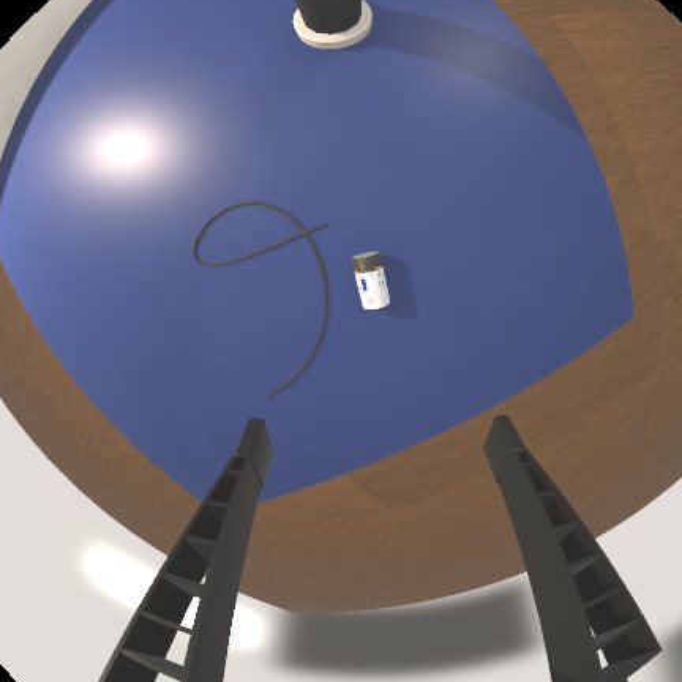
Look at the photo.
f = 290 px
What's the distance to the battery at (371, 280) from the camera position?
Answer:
around 315 millimeters
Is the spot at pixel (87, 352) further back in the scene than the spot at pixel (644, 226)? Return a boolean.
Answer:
false
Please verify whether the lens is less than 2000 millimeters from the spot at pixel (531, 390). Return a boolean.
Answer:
true
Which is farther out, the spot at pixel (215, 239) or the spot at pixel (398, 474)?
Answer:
the spot at pixel (398, 474)
